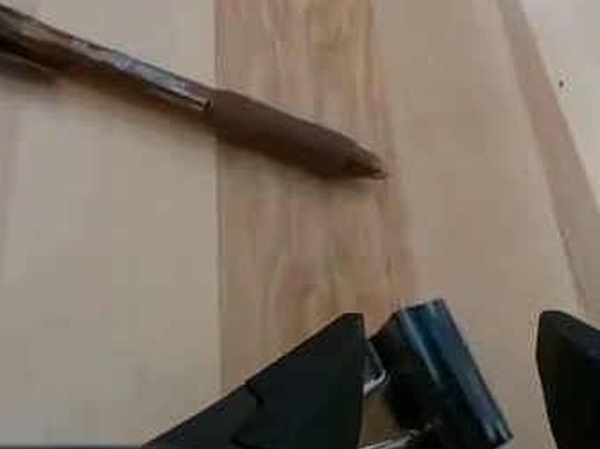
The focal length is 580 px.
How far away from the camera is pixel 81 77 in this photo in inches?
6.10

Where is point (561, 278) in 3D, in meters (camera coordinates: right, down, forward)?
(0.068, 0.014, 0.143)

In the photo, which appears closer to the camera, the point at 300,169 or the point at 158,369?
the point at 158,369

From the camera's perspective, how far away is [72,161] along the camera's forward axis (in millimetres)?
145

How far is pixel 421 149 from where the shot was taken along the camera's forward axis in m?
0.157

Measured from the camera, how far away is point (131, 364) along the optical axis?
0.125 m

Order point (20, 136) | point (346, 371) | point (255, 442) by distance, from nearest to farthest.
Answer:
point (255, 442)
point (346, 371)
point (20, 136)

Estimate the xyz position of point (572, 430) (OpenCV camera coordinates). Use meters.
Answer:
(0.042, 0.032, 0.083)

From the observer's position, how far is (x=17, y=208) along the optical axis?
0.138 metres

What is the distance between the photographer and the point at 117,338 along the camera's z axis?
0.127 meters

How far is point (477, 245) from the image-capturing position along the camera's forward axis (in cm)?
14.5

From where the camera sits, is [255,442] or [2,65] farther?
[2,65]

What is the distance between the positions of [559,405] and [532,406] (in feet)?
0.141

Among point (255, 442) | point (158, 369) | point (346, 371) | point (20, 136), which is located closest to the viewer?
point (255, 442)

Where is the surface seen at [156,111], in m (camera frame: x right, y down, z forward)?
(-0.034, -0.028, 0.153)

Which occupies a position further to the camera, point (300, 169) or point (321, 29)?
point (321, 29)

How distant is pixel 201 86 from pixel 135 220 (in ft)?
0.122

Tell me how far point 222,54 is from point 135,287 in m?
0.069

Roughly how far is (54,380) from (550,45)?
0.552 feet

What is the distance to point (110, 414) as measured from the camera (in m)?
0.120

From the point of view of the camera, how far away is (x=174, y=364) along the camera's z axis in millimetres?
126

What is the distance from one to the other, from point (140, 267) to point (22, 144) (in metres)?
0.041

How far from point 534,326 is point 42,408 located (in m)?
0.108
